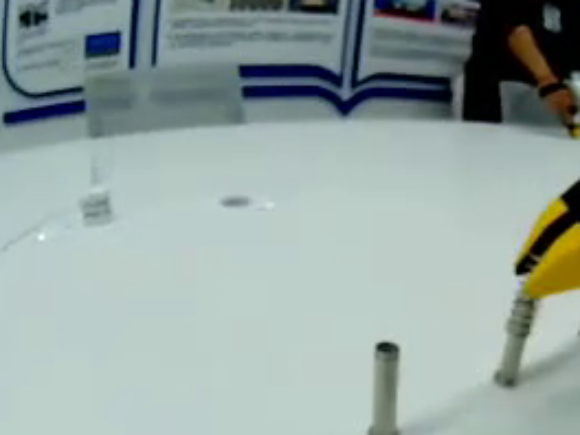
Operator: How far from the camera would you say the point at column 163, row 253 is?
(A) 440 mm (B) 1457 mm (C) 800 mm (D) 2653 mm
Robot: (A) 440 mm
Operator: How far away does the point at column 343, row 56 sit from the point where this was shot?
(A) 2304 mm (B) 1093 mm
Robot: (A) 2304 mm
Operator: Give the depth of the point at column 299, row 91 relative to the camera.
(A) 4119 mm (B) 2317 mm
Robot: (B) 2317 mm
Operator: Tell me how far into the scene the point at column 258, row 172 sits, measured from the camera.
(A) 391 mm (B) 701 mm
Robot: (B) 701 mm
